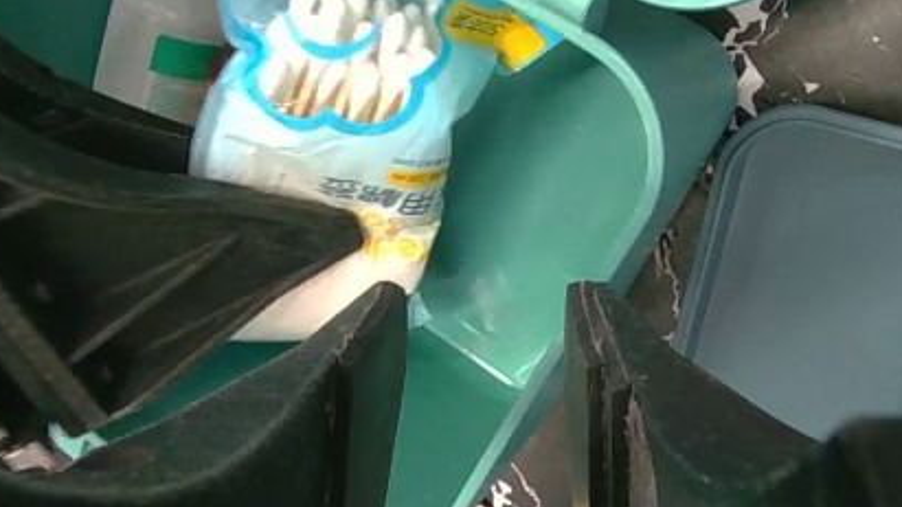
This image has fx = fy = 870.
Lateral shift needed to align the end effector with the white bottle at pixel [161, 49]? Answer in inches. Roughly is fine. Just the number. Count left as positive.
Answer: 4
Robot, how far forward along the approach axis is the white bottle at pixel [161, 49] from your fingertips? Answer in inches. Roughly is fine. Just the number.
Answer: 6
